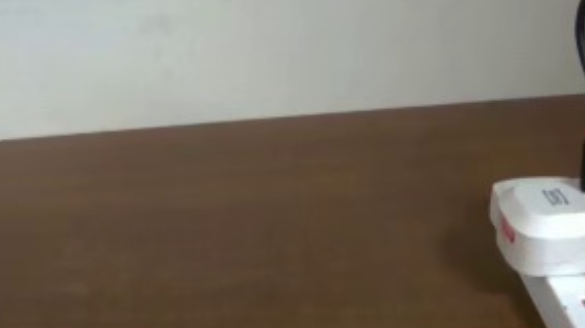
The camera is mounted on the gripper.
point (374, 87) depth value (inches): 25
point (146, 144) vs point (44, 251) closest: point (44, 251)
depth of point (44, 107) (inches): 24
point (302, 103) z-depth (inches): 25
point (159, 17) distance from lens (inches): 23
